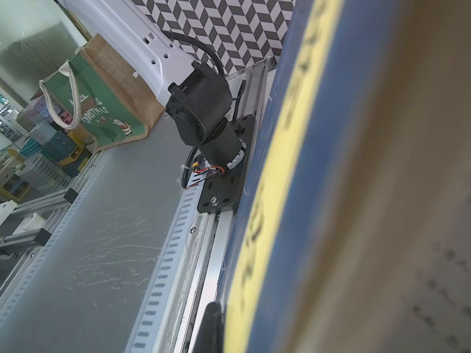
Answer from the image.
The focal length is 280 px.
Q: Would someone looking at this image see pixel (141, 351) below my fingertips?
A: yes
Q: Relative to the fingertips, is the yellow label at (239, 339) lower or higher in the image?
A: lower
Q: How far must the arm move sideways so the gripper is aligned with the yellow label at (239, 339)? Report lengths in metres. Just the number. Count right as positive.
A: +0.009
